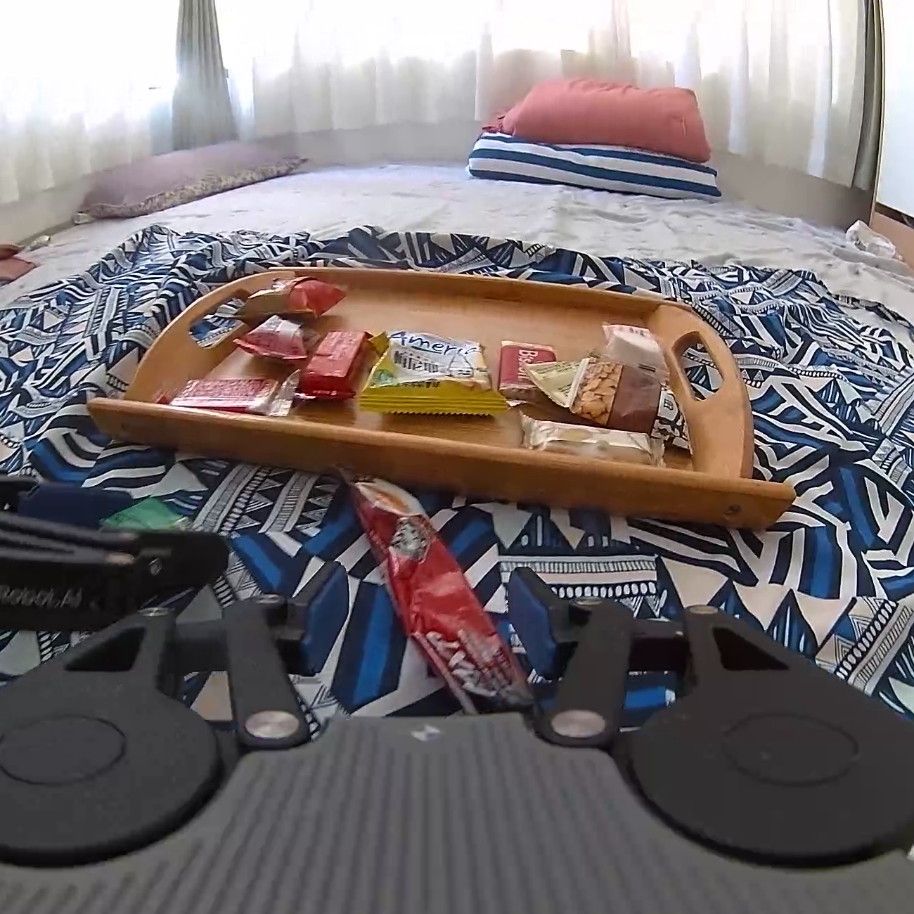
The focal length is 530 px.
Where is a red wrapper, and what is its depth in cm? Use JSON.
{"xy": [330, 372], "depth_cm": 28.7}
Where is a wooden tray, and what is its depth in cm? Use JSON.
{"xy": [470, 455], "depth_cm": 22.6}
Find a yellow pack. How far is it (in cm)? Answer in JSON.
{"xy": [424, 372], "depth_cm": 28.6}
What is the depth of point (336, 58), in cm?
137.2
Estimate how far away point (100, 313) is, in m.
0.462
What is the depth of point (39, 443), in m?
0.242
